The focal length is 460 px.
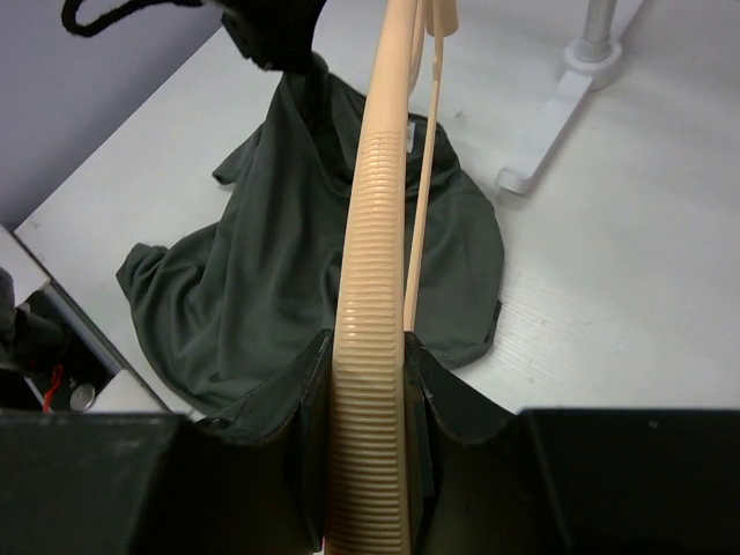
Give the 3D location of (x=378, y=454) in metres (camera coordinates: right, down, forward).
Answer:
(0.003, 0.038, 0.096)

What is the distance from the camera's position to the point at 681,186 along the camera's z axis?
1.334 ft

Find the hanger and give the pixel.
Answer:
(376, 254)

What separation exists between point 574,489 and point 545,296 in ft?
1.29

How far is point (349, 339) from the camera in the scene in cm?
10.7

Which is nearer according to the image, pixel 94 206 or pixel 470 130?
pixel 470 130

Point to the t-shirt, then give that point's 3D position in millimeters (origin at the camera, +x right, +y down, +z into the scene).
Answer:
(266, 266), at (-101, -9, 465)

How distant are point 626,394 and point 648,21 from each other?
0.42 m

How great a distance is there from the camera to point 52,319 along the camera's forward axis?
1.794 feet

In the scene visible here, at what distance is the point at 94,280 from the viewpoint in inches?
22.18

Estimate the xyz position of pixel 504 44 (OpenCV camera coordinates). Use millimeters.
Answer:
(169, -281, 550)

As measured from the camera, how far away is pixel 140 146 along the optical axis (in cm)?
66.4

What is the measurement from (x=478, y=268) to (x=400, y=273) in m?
0.30

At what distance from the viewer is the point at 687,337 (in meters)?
0.35

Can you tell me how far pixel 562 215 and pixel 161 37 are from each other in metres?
0.68

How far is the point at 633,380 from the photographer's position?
348 millimetres

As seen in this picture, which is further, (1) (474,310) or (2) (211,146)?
(2) (211,146)

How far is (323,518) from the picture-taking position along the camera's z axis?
10.2 centimetres

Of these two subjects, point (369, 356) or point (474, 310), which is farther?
point (474, 310)
